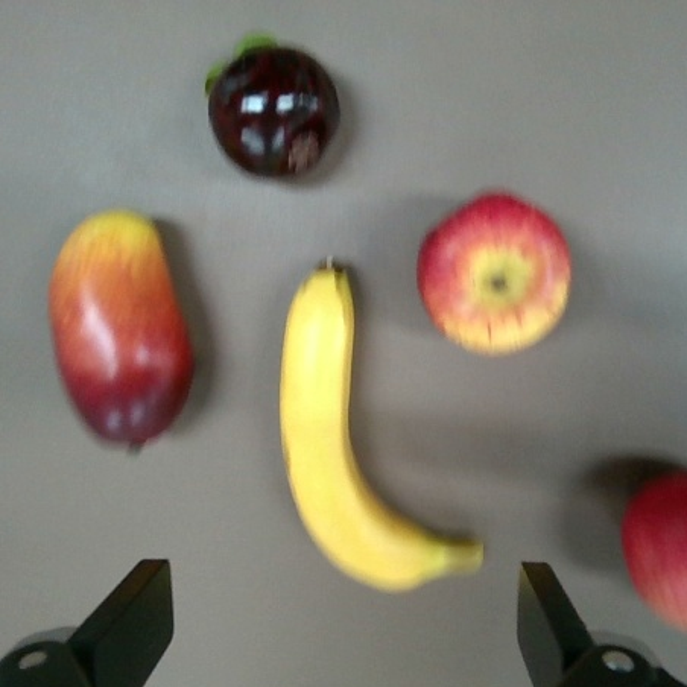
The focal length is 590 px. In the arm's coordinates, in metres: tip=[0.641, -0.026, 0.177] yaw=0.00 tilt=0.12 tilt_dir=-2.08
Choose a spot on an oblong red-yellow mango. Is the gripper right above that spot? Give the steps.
Oblong red-yellow mango: at (120, 326)
Spot straight below the gripper: (382, 418)
Error right in the image ≈ -0.122 m
Error up in the image ≈ 0.062 m
Image right, in the arm's axes = (cos(yaw), sin(yaw)) = (cos(0.00), sin(0.00)) = (1.000, 0.000)
Image up, in the arm's axes = (-sin(yaw), cos(yaw)) = (0.000, 1.000)
Move = error right × image right + error up × image up = -0.122 × (1.000, 0.000) + 0.062 × (0.000, 1.000) = (-0.122, 0.062) m
New position = tip + move = (0.641, -0.026) + (-0.122, 0.062) = (0.519, 0.036) m
Distance to move = √((-0.122)² + 0.062²) = 0.137 m
Lined up (within 0.02 m)? 0.137 ≥ 0.02, so no
